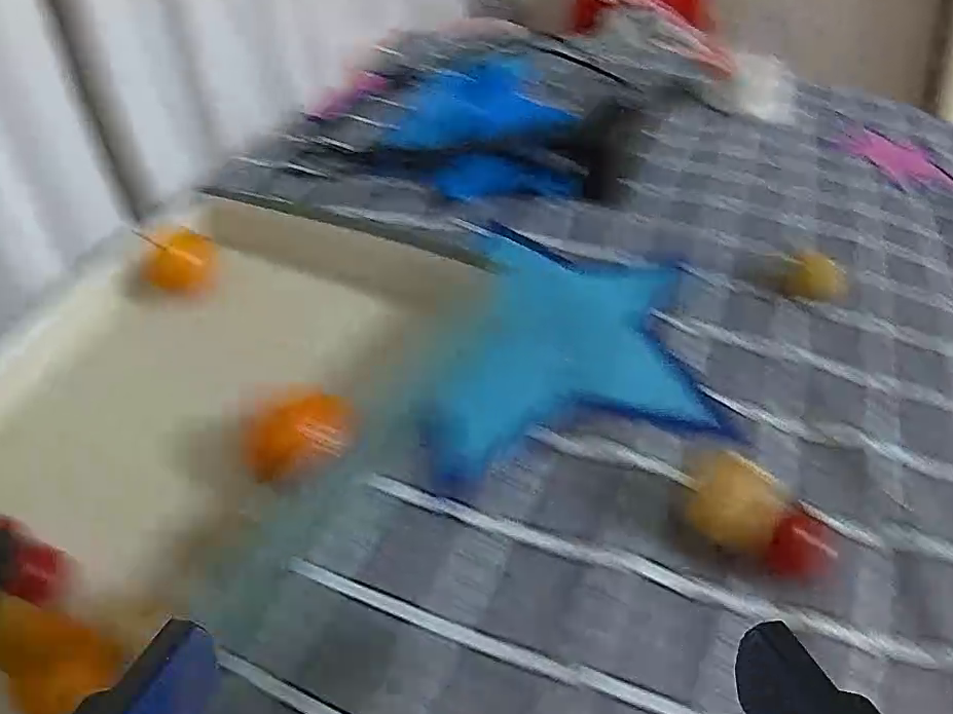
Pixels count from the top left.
An arrow drawn on the photo from the yellow fruit at x=734, y=503 to the blue star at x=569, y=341 points which way horizontally, left or right? Answer: left
Trimming one side off the image so that the red tomato at x=803, y=546 is cut out, which side goes, the right or left? Answer: right
If detections are sorted by top-left-origin y in ascending order, which comes first, the blue star or the yellow fruit at x=734, y=503? Answer: the blue star
Suppose a sheet of paper hides the photo's right half. Would most of the red tomato at x=803, y=546 be hidden? Answer: yes
Reading the scene right to left like a line of text, which comes first, the yellow fruit at x=734, y=503 or the orange tomato at x=300, y=429? Answer: the yellow fruit
Turning the photo upside down by spinning it 180 degrees, on which side would the orange tomato at x=300, y=429 appear, right or left? Answer: right
